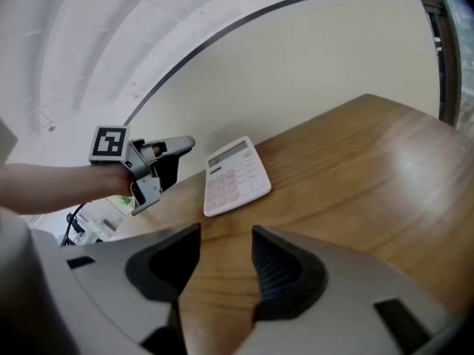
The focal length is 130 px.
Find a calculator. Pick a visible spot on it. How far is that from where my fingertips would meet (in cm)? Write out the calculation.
Where the fingertips would meet: pixel (219, 221), depth ≈ 10.7 cm
Calculator: pixel (234, 175), depth ≈ 22.9 cm
Forward = object depth - fingertip depth = 22.9 - 10.7 = 12.2 cm
Right of the fingertips ≈ 2.1 cm
Down from the fingertips ≈ -2.7 cm
Total distance = √(forward² + right² + down²) = √(12.2² + 2.1² + (-2.7)²) = 12.7 cm
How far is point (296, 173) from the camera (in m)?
0.175
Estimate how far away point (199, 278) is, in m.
0.124
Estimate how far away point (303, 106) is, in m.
0.251
